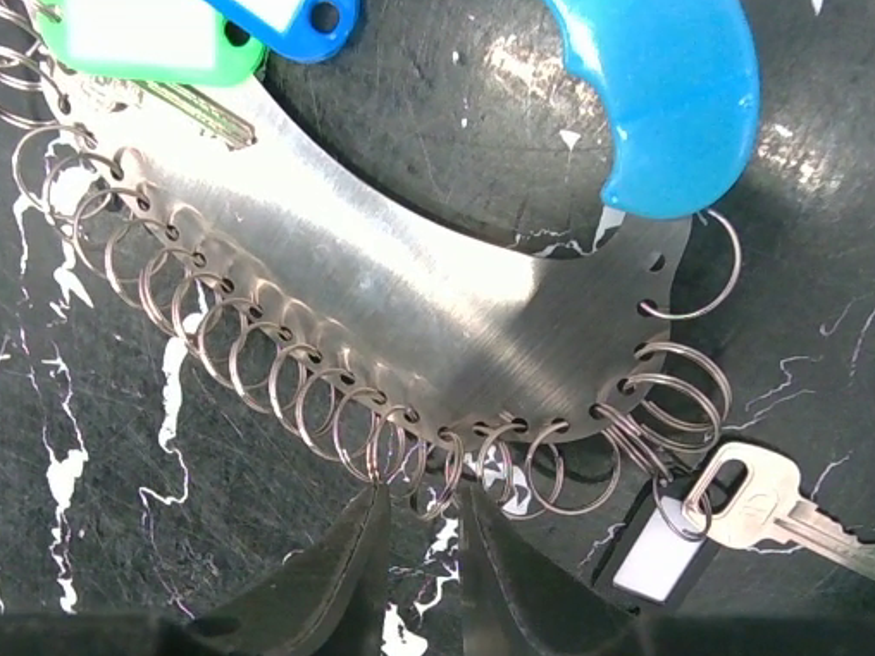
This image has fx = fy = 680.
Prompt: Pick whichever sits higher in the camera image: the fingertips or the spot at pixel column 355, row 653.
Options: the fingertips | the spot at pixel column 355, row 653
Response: the fingertips

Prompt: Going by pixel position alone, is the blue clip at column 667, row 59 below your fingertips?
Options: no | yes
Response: no

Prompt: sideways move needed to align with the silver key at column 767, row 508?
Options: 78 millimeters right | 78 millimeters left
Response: 78 millimeters right

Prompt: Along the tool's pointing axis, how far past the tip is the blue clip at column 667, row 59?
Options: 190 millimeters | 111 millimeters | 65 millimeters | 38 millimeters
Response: 38 millimeters

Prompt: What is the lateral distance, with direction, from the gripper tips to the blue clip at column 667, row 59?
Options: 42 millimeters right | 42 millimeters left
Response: 42 millimeters right

